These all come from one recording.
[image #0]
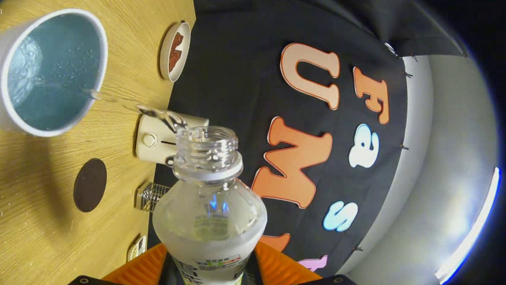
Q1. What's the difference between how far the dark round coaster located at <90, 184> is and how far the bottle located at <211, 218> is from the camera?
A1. 5.5 inches

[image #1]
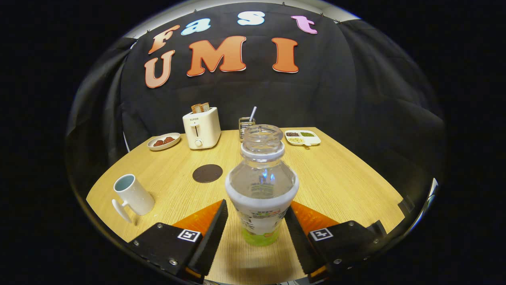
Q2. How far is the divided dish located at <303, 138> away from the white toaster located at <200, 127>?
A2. 16.2 inches

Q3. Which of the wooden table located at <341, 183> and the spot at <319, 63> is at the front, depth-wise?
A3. The wooden table located at <341, 183>

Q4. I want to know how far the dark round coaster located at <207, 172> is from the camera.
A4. 13.7 inches

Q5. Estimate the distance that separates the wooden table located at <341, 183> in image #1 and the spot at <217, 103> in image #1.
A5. 28.8 inches

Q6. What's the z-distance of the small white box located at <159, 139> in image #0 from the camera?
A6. 15.1 inches

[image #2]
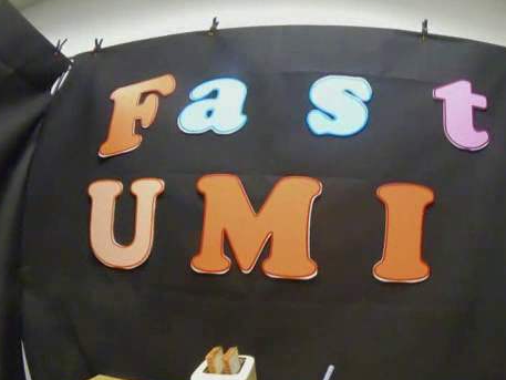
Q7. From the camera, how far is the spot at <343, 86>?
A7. 41.4 inches

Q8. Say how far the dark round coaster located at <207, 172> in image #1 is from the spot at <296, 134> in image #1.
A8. 16.4 inches

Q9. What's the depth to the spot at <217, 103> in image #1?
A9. 28.3 inches

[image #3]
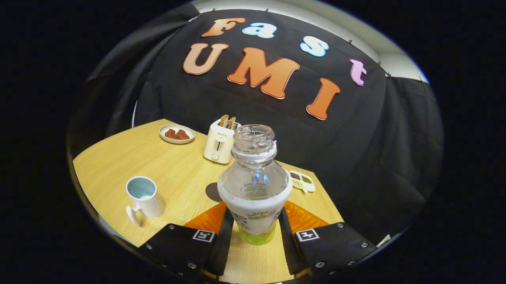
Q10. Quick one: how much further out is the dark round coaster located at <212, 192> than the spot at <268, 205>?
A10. 10.7 inches

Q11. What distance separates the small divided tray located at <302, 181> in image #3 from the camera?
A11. 22.6 inches

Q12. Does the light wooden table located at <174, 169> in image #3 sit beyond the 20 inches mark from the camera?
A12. No

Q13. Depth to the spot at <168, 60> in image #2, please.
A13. 49.9 inches

